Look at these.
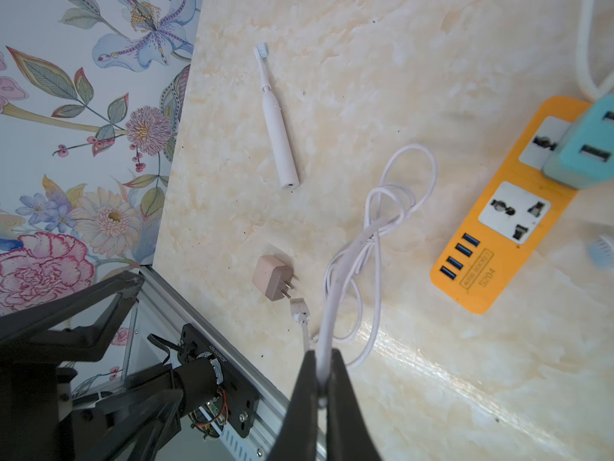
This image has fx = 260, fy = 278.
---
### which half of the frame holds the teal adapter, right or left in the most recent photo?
Right.

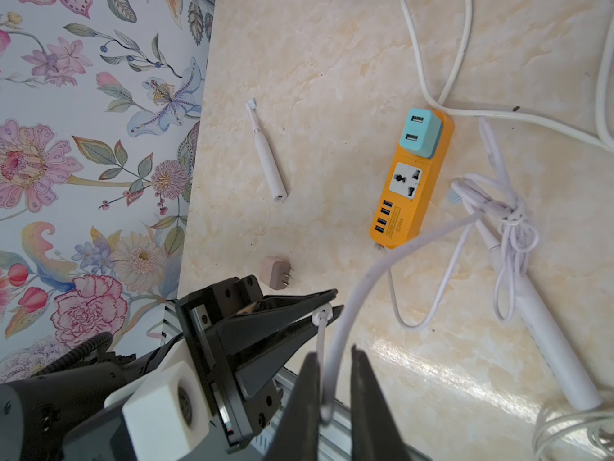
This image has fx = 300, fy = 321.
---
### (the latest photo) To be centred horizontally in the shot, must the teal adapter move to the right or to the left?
Left.

